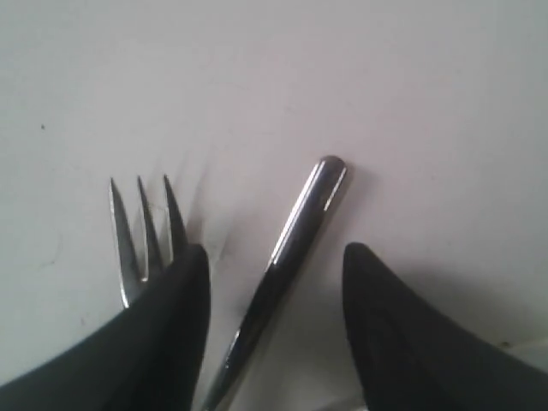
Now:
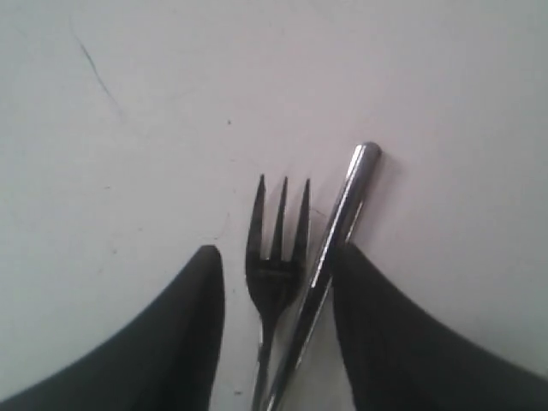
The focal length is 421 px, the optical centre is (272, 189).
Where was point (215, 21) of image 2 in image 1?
[23, 20]
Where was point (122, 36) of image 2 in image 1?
out of view
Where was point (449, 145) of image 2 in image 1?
[304, 87]
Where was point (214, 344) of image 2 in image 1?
on the gripper
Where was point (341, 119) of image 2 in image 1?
[175, 88]
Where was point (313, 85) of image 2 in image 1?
[138, 58]
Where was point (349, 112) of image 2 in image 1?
[183, 78]
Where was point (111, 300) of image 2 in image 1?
out of view
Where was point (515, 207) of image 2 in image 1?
[397, 138]
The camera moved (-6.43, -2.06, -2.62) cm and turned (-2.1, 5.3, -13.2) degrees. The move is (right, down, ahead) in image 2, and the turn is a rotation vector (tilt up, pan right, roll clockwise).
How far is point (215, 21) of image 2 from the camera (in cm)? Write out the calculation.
Same point in image 1: (23, 20)
Lens distortion: small
Corrected for the turn = (23, 20) rotated by (2.1, -5.3, 13.2) degrees = (14, -70)
Shift in x = 14 - 215 = -201 px
Pixels from centre = 14 - 272 = -258 px
Depth = (focal length · move right - pixels from centre · move ahead) / shift = (421 · (-6.43) - (-258) · (-2.62)) / (-201) = (-2707.03 - 675.96) / (-201) = -3382.99 / (-201) = 16.8 cm
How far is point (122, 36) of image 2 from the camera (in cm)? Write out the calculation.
Same point in image 1: out of view, so can't triangulate
Depth by eye ≈ 16.9 cm
